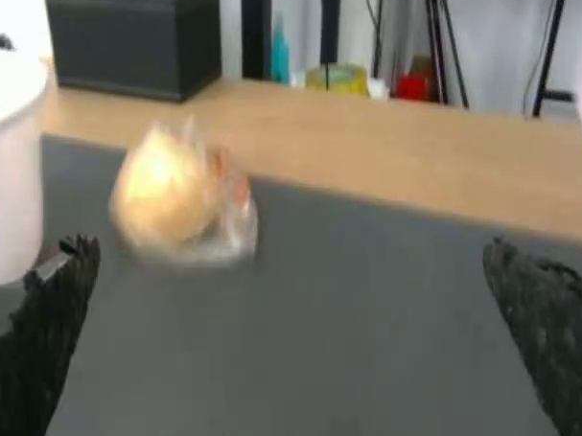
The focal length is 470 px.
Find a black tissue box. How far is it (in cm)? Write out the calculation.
Location: (139, 44)
Edges: (52, 39), (219, 43)
Apparent size = √((219 − 52)² + (43 − 39)²) = 167 px
Actual size ≈ 22.9 cm
Distance = focal length × actual size ÷ apparent size = 470 × 22.9 ÷ 167 = 64.4 cm
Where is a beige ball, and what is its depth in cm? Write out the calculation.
Location: (165, 195)
Edges: (120, 172), (214, 218)
Apparent size = √((214 − 120)² + (218 − 172)²) = 105 px
Actual size ≈ 7.8 cm
Distance = focal length × actual size ÷ apparent size = 470 × 7.8 ÷ 105 = 34.9 cm
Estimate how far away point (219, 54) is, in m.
0.671
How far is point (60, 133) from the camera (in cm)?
53.8
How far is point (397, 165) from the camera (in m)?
0.468
